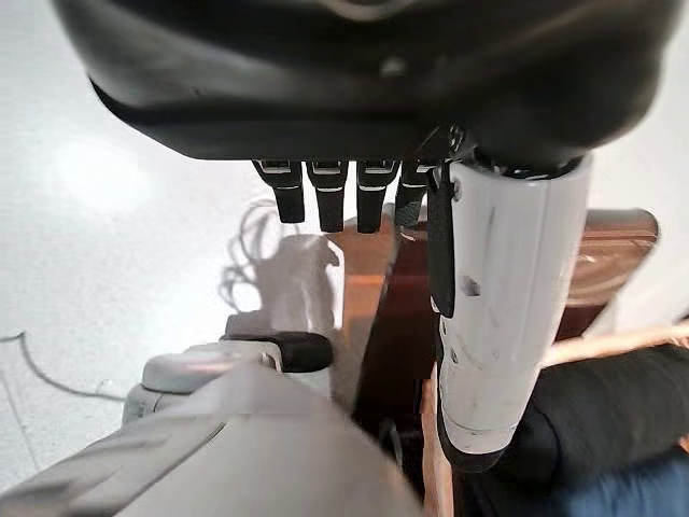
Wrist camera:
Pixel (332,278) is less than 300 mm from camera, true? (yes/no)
No.
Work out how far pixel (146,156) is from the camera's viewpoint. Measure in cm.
56.5 cm.
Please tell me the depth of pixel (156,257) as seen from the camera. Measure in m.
0.548 m.
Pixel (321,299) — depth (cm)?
59.6 cm.
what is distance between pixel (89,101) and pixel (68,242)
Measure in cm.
22.9 cm.
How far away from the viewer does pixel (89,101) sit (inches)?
22.0 in.
